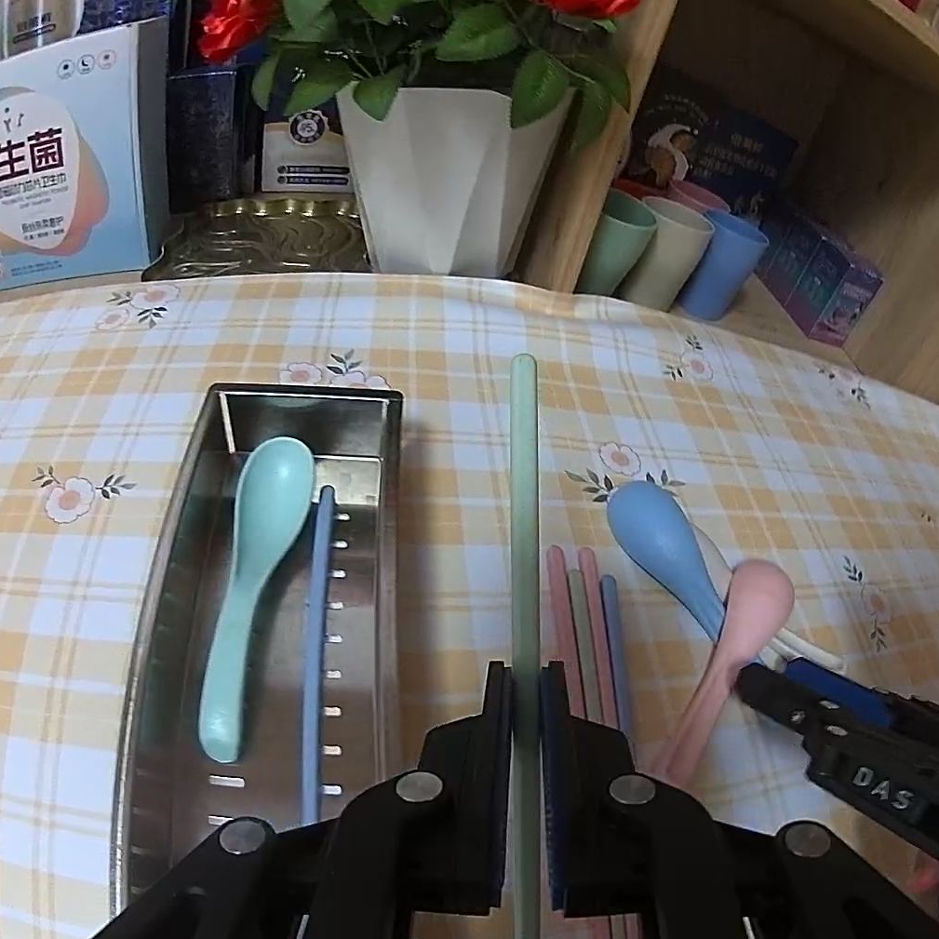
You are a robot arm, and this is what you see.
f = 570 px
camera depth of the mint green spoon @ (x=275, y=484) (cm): 24
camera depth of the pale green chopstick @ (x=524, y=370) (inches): 6
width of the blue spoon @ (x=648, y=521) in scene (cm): 3
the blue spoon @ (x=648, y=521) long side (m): 0.08
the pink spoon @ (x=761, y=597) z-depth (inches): 11
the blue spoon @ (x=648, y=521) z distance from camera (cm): 28
